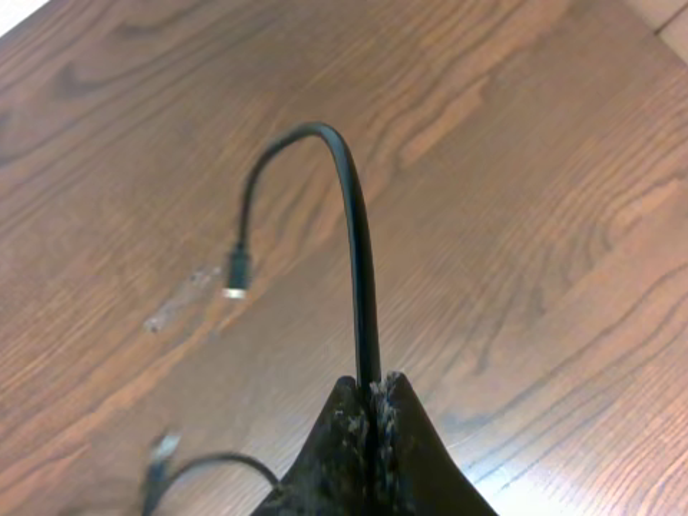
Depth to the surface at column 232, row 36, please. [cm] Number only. 44.5
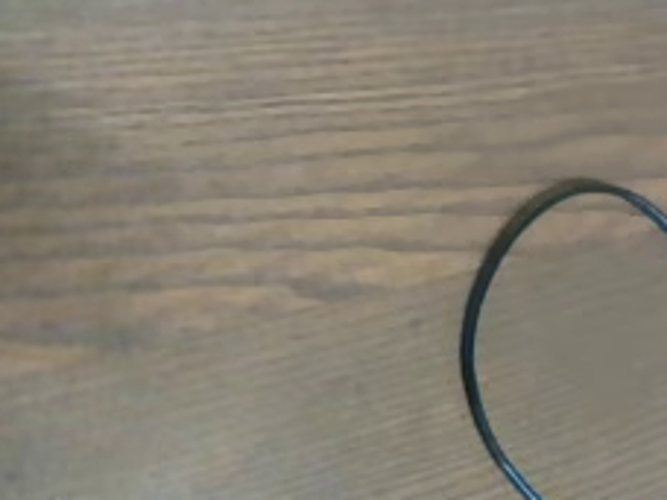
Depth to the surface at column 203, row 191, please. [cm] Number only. 38.2
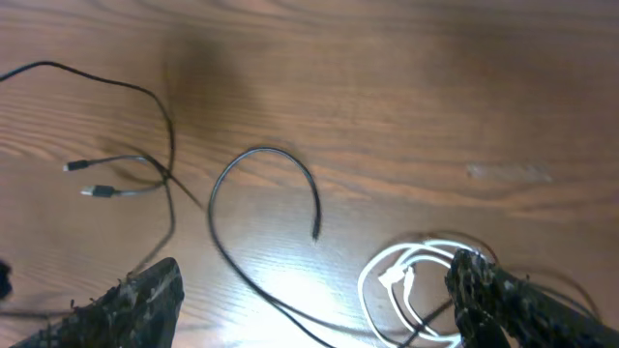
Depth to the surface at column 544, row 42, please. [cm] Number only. 32.8
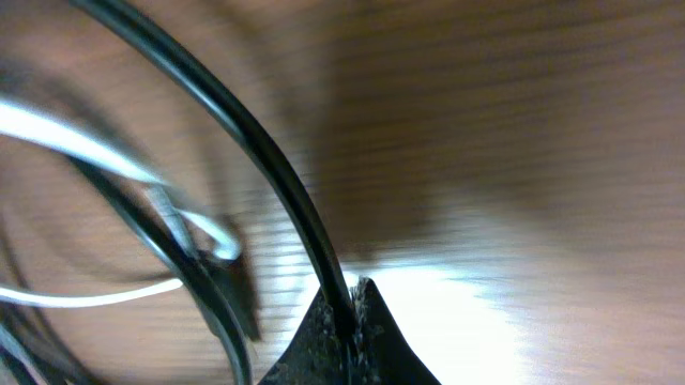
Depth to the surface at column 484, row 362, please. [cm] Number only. 10.9
